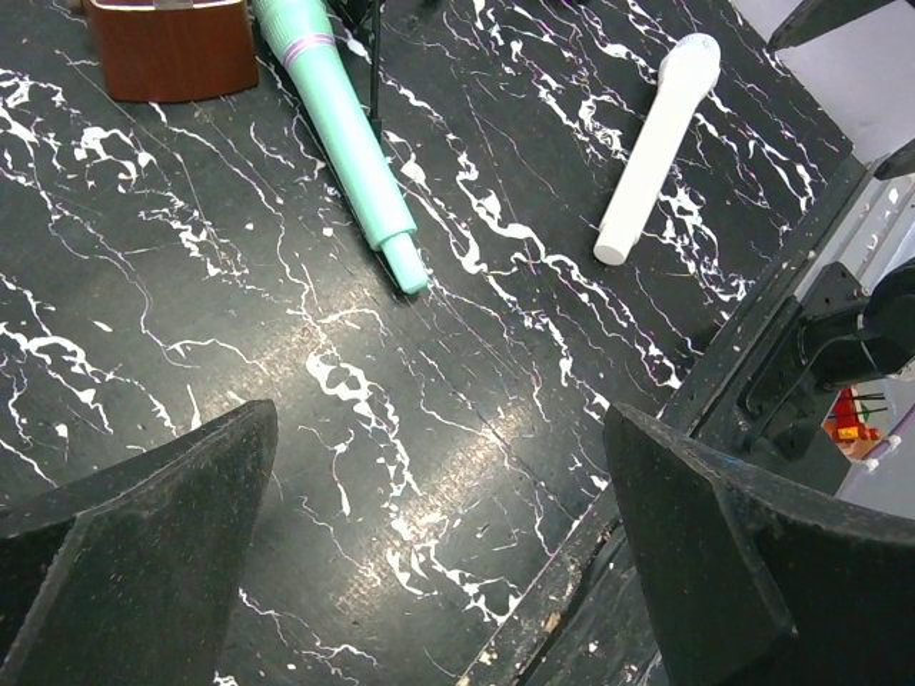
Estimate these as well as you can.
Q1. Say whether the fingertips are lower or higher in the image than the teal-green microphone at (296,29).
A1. lower

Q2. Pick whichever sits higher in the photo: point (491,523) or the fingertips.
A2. the fingertips

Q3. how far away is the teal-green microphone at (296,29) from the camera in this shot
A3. ~13.9 inches

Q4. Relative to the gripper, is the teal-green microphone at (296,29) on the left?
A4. yes

